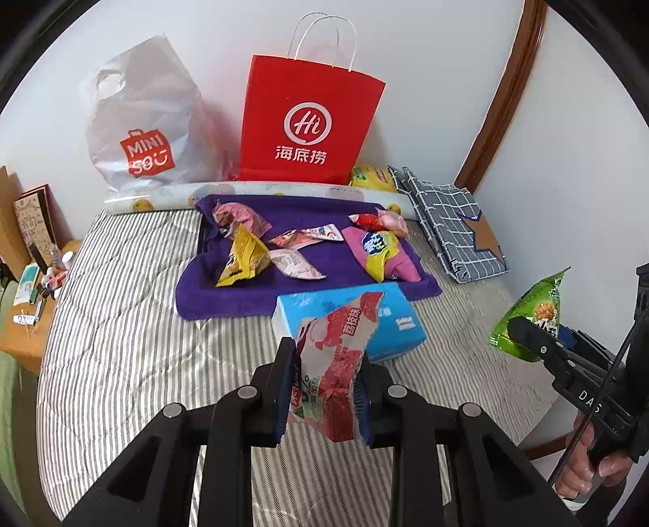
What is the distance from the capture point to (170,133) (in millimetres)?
285

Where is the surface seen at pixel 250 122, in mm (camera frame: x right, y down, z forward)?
(-121, -274, 353)

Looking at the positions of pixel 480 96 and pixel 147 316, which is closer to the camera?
pixel 147 316

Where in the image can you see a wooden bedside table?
(24, 307)

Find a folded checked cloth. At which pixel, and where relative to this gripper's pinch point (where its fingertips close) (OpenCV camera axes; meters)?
[454,226], offset (0.318, -0.167, 0.395)

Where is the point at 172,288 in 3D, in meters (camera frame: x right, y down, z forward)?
(-0.195, 0.008, 0.287)

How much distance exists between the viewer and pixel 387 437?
0.199ft

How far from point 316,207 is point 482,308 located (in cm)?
37.8

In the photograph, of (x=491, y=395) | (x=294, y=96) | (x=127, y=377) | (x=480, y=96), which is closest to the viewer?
(x=127, y=377)

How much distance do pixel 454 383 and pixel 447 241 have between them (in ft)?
0.91

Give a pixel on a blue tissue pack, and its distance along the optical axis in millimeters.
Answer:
[401,320], 270 millimeters

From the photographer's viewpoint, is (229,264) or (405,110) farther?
(405,110)

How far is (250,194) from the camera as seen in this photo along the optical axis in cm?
39.3

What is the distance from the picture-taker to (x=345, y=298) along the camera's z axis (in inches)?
10.52

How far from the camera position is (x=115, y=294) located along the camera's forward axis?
0.827 ft

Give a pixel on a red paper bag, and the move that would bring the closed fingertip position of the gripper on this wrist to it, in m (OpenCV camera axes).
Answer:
(308, 121), offset (-0.022, -0.317, 0.242)

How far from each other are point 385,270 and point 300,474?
0.28 meters

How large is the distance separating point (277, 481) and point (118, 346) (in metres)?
0.23

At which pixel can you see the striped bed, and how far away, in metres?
(121, 324), 0.231 metres

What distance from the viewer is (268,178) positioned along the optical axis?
0.45 m

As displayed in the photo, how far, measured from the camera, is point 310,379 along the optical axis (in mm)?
93

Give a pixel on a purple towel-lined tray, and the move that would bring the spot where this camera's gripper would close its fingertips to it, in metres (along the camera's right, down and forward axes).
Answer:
[316, 243], offset (-0.006, -0.098, 0.269)

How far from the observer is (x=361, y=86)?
326 millimetres
